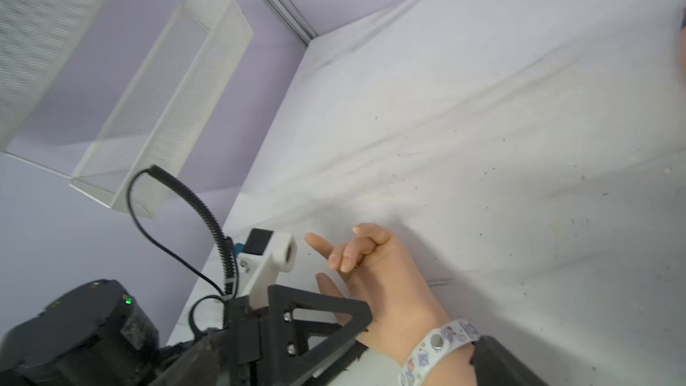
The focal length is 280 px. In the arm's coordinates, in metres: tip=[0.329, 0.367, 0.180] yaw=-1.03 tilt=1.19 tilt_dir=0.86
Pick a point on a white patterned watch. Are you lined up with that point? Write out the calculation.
White patterned watch: at (458, 333)
Spot straight below the gripper: (462, 377)
Gap right in the image ≈ 0.002 m
Gap up in the image ≈ 0.025 m
Image right, in the arm's axes = (cos(yaw), sin(yaw)) = (cos(-1.03), sin(-1.03)) = (0.515, -0.857)
Image up, in the arm's axes = (-sin(yaw), cos(yaw)) = (0.857, 0.515)
Move = gap right × image right + gap up × image up = 0.002 × (0.515, -0.857) + 0.025 × (0.857, 0.515) = (0.022, 0.011) m
New position = tip + move = (0.329, 0.367) + (0.022, 0.011) = (0.351, 0.378) m
Distance to move = √(0.022² + 0.011²) = 0.025 m
Lined up (within 0.02 m)? 0.025 ≥ 0.02, so no
